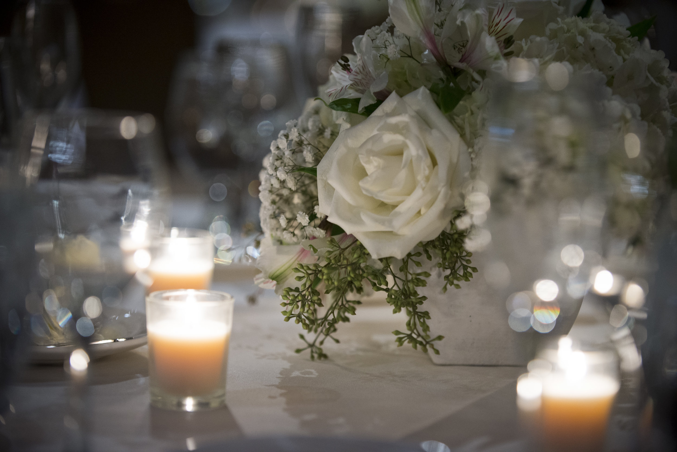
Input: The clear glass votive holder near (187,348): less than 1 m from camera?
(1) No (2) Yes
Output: (2) Yes
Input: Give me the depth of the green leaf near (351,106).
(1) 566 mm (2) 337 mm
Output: (1) 566 mm
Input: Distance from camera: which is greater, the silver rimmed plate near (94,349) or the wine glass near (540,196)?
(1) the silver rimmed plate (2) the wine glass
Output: (1) the silver rimmed plate
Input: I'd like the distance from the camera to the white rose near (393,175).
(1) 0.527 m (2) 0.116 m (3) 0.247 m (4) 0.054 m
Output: (1) 0.527 m
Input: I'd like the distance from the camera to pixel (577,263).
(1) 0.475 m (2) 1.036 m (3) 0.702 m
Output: (1) 0.475 m
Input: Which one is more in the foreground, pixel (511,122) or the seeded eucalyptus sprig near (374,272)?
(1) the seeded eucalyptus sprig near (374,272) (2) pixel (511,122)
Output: (2) pixel (511,122)
